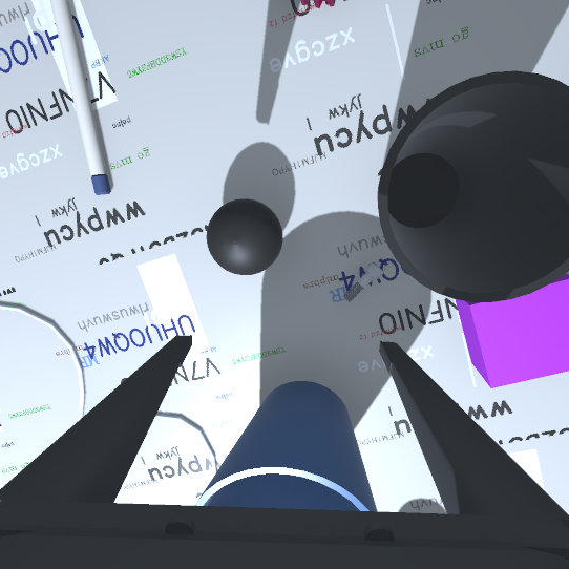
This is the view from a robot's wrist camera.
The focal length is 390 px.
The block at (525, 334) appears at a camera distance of 20.1 centimetres.
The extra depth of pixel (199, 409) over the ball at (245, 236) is 7.8 centimetres.
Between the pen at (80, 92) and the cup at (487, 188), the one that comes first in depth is the cup.
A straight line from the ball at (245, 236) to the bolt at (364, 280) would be 7.8 centimetres long.
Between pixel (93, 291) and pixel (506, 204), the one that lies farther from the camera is pixel (93, 291).
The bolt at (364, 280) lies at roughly 23.0 centimetres from the camera.
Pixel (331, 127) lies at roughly 22.0 centimetres from the camera.
